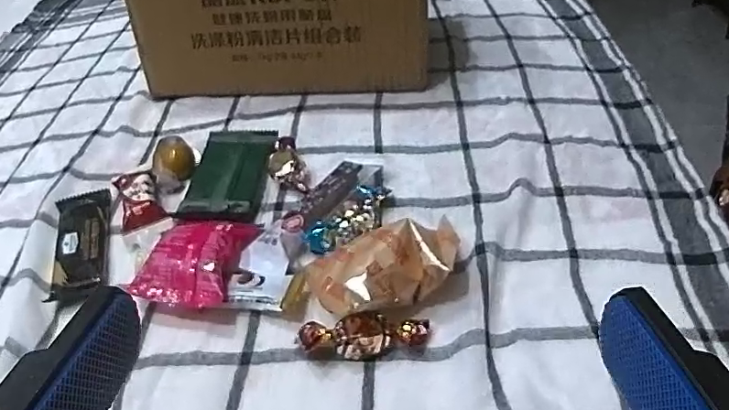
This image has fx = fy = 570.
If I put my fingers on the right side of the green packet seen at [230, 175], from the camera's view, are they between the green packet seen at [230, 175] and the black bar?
no
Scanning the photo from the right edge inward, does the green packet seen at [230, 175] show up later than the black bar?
no
